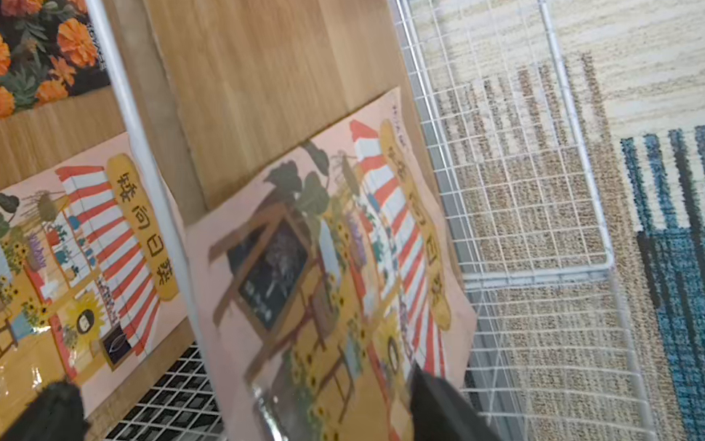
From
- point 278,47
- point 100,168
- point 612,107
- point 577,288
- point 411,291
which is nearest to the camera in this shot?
point 278,47

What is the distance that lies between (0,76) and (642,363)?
1.695 feet

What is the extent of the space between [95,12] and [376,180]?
0.410 ft

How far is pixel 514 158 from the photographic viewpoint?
443 millimetres

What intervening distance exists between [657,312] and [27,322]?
456 millimetres

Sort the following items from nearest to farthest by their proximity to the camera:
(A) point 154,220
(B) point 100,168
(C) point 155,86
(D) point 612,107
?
1. (C) point 155,86
2. (B) point 100,168
3. (A) point 154,220
4. (D) point 612,107

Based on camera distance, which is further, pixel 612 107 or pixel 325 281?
pixel 612 107

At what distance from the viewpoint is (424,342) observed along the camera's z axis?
216 millimetres

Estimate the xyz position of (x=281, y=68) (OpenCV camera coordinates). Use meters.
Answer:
(-0.021, -0.043, 0.143)

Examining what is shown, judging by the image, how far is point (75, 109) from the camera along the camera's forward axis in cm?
25.0

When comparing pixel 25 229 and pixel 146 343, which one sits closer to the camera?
pixel 25 229

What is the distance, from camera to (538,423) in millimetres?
547

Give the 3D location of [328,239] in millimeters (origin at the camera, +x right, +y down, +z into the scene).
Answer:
(-9, 5, 154)

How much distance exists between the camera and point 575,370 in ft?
1.673

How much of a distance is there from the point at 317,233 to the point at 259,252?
1.14 inches

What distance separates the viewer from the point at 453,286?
0.866 feet

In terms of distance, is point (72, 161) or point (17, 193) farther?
point (72, 161)

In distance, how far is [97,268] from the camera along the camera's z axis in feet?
0.822

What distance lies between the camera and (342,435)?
0.148 meters

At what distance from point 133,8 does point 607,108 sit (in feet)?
1.271

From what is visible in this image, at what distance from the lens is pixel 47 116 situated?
0.233 metres

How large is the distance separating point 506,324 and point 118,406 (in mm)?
364

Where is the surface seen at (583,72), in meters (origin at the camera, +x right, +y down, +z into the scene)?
(0.167, -0.106, 0.396)
